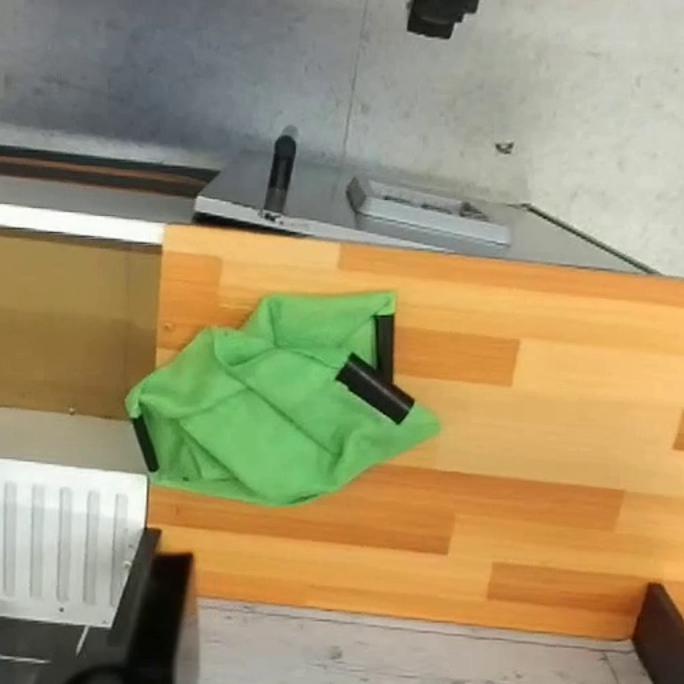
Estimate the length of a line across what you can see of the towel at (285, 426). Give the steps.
Actual span ≈ 11.4 cm
Opposite edges: (248, 317), (311, 500)
Span in pixels = √((311 − 248)² + (500 − 317)²) = 194 px
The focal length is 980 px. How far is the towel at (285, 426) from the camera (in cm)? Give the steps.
Distance from the camera = focal length × actual span ÷ span in pixels = 980 × 11.4 ÷ 194 = 57.6 cm
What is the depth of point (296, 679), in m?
0.58
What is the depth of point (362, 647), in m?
0.62
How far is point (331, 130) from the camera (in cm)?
106.6
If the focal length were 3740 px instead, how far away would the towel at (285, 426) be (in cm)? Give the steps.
Distance from the camera = focal length × actual span ÷ span in pixels = 3740 × 11.4 ÷ 194 = 219.8 cm
